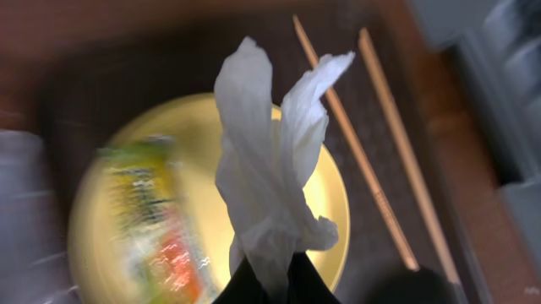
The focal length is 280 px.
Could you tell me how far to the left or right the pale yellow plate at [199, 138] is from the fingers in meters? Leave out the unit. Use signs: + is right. -0.056
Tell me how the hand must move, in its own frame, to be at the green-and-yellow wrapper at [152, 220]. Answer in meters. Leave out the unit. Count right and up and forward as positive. (-0.082, -0.053, 0.077)
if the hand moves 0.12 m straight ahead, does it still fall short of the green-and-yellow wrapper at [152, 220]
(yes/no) No
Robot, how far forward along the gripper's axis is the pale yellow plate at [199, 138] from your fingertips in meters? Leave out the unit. 0.125
